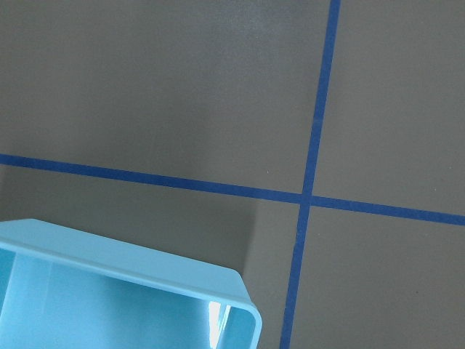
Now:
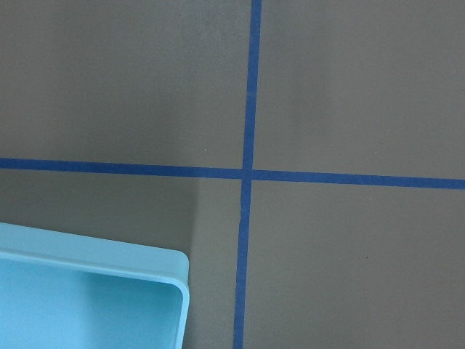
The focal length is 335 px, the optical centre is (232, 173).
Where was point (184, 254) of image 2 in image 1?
[238, 273]
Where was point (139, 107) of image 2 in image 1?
[207, 125]
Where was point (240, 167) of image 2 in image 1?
[300, 192]
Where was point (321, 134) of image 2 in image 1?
[383, 166]
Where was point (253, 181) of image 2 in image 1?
[311, 207]
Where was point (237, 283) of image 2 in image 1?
[286, 306]
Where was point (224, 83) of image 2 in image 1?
[292, 108]
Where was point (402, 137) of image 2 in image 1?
[462, 175]
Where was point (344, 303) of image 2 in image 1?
[390, 336]
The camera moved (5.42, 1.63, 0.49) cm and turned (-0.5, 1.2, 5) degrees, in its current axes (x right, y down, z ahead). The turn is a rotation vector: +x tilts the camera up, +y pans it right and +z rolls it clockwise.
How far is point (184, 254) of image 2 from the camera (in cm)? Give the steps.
Same point in image 1: (238, 273)
Lens distortion: small
With the camera's turn undone = (238, 273) rotated by (0.5, -1.2, -5) degrees = (240, 269)
Parallax in x = 240 - 184 = 56 px
Pixels from centre = 240 - 232 = 8 px
Depth = (focal length * move right - pixels from centre * move ahead) / parallax = (335 * 5.42 - 8 * 0.49) / 56 = (1815.7 - 3.92) / 56 = 1811.78 / 56 = 32.4 cm
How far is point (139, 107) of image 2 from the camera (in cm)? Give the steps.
Same point in image 1: (207, 125)
Lens distortion: small
With the camera's turn undone = (207, 125) rotated by (0.5, -1.2, -5) degrees = (196, 125)
Parallax in x = 196 - 139 = 57 px
Pixels from centre = 196 - 232 = -36 px
Depth = (focal length * move right - pixels from centre * move ahead) / parallax = (335 * 5.42 - (-36) * 0.49) / 57 = (1815.7 - (-17.64)) / 57 = 1833.34 / 57 = 32.2 cm
